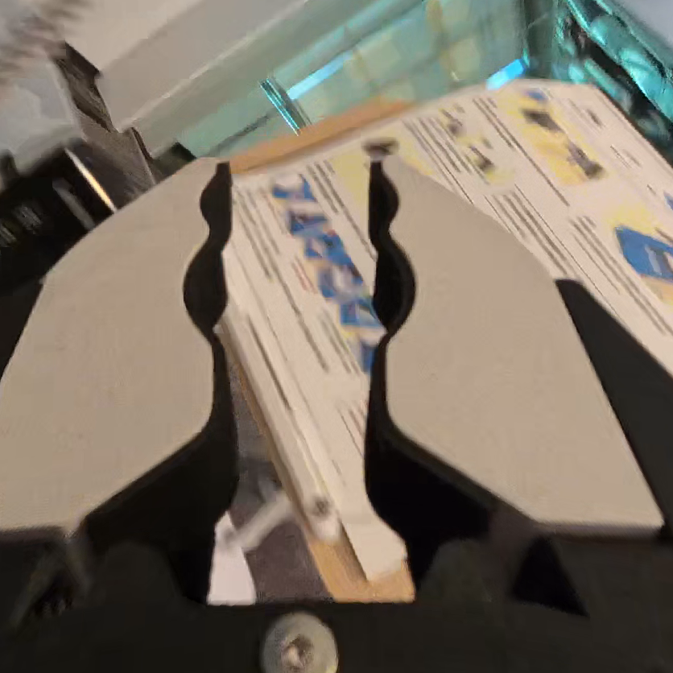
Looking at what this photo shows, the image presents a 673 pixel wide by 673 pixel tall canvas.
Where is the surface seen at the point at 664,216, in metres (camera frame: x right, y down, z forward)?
(0.263, -0.105, 0.527)

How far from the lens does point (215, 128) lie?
163.80 inches

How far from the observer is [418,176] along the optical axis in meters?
0.117

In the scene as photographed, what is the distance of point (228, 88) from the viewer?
356.9 cm

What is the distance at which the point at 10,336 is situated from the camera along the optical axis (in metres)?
0.085

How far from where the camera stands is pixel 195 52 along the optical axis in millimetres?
3253

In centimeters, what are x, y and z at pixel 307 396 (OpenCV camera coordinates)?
(-2.0, 3.0, 42.7)

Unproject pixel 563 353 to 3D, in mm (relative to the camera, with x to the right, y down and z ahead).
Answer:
(29, 1, 86)

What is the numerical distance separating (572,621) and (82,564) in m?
0.045

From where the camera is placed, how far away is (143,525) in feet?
0.238

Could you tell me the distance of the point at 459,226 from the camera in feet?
0.348

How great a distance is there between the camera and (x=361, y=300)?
0.454 metres

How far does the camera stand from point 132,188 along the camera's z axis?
3.115 metres
